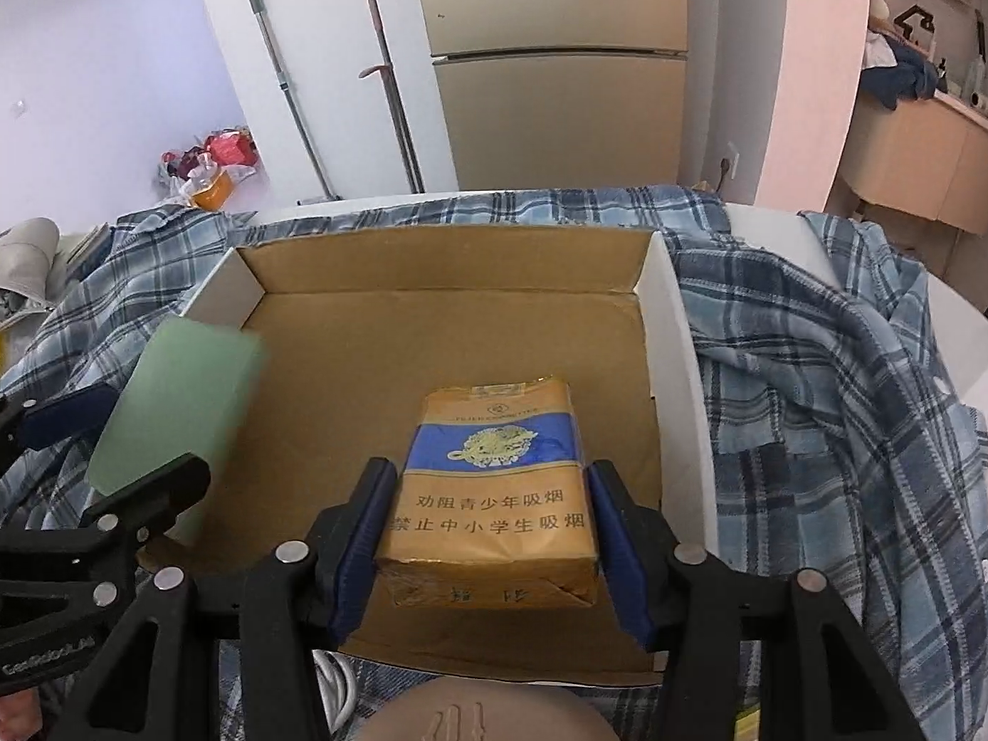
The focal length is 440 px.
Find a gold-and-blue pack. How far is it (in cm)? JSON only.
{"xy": [489, 521], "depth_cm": 9.7}
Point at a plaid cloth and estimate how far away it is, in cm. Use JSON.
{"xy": [849, 457], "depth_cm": 13.6}
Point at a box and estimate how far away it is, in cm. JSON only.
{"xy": [366, 322], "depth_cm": 22.9}
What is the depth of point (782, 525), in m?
0.133
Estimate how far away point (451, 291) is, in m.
0.235
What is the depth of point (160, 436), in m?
0.146
